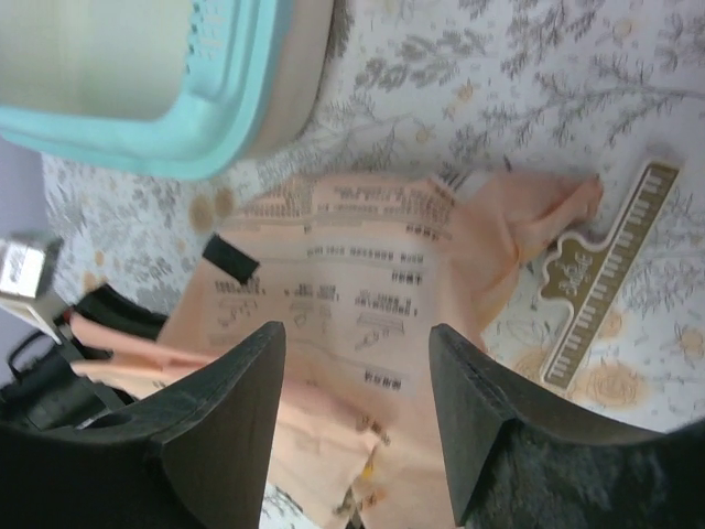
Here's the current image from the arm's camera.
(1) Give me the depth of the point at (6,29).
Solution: About 21.6 inches from the camera.
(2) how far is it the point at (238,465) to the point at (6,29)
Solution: 26.2 inches or so.
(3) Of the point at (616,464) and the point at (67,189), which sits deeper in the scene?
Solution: The point at (67,189), I'd say.
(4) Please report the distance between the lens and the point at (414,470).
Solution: Around 8.2 inches.
